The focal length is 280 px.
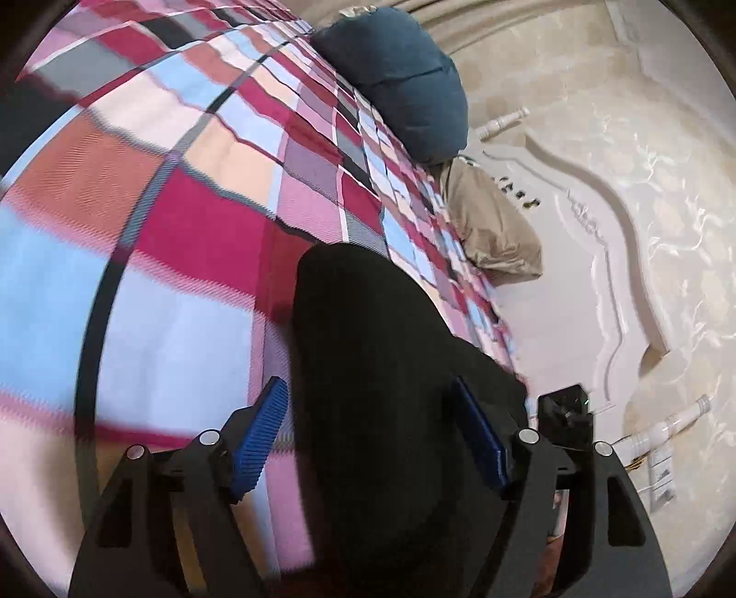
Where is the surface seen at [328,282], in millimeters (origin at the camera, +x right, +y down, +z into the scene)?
(-18, -12, 130)

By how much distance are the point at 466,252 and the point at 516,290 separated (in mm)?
310

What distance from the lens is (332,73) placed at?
0.458 metres

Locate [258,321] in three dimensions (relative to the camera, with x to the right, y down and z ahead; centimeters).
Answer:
(-5.0, 0.6, 12.2)

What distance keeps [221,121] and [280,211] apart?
3.27 inches

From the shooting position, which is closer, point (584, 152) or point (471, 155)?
point (584, 152)

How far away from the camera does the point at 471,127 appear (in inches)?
47.52

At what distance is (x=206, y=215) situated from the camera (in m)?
0.115

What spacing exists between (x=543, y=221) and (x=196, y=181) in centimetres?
106.0

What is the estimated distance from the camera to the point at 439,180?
78.1 centimetres

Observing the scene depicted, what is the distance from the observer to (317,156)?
0.239 metres

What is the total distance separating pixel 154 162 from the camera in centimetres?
9.2

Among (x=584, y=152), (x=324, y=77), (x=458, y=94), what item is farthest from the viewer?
(x=584, y=152)

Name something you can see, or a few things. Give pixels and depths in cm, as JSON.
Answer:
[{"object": "checked bedspread", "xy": [194, 193], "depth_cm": 11.1}]

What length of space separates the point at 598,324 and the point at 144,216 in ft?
3.153

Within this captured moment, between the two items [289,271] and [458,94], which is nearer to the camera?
[289,271]

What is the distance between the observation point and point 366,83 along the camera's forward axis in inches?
21.35

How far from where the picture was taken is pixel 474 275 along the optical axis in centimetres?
66.1
